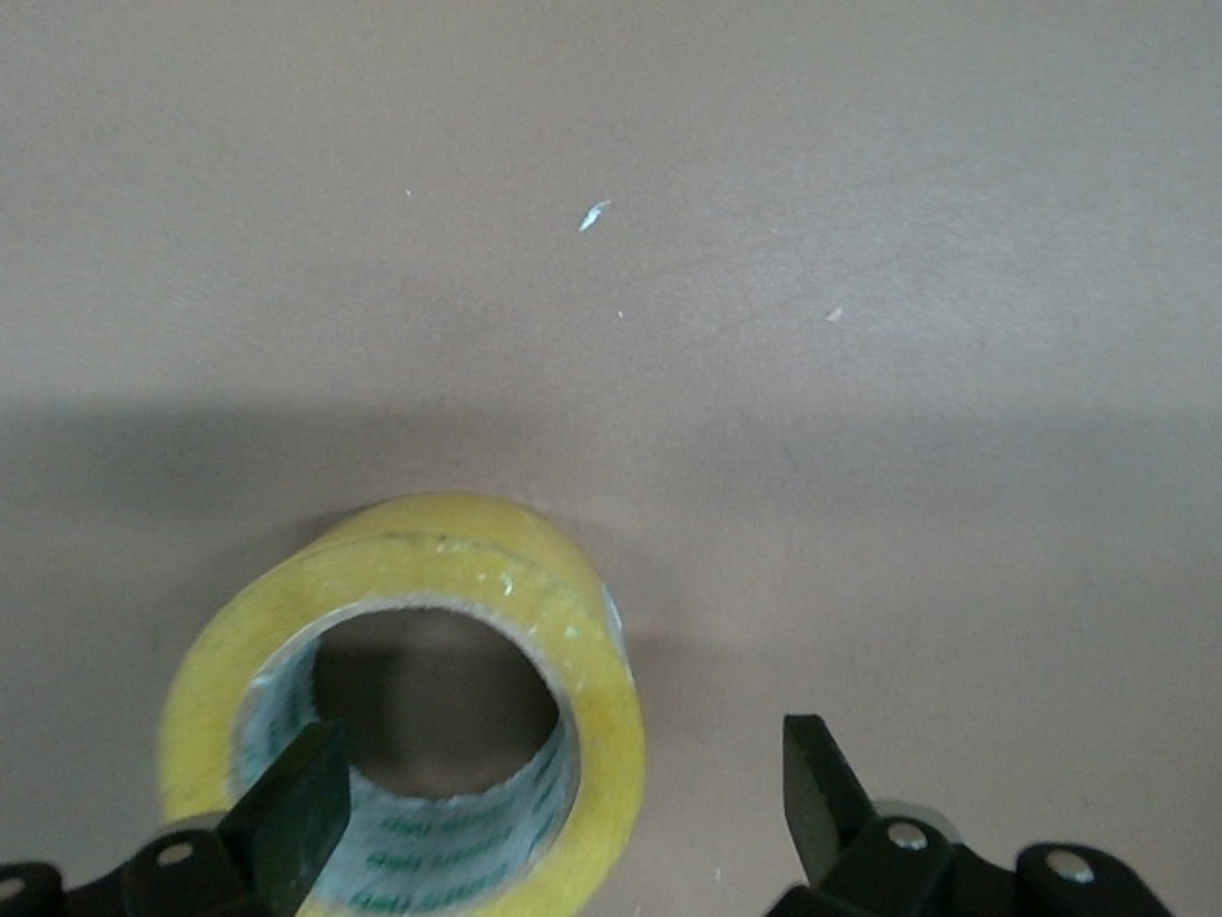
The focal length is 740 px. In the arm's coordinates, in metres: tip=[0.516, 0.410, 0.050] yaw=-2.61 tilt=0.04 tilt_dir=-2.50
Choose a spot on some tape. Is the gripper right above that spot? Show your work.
Tape: pixel (527, 845)
Where the gripper would land: (567, 728)
Error right in the image ≈ -0.010 m
Error up in the image ≈ -0.036 m
Image right, in the arm's axes = (cos(yaw), sin(yaw)) = (cos(-2.61), sin(-2.61)) = (-0.862, -0.507)
Image up, in the arm's axes = (-sin(yaw), cos(yaw)) = (0.507, -0.862)
Move = error right * image right + error up * image up = -0.010 * (-0.862, -0.507) + (-0.036) * (0.507, -0.862) = (-0.010, 0.036) m
New position = tip + move = (0.516, 0.410) + (-0.010, 0.036) = (0.506, 0.446) m
Distance to move = sqrt((-0.010)^2 + 0.036^2) = 0.037 m
Lined up (within 0.02 m)? 0.037 >= 0.02, so no
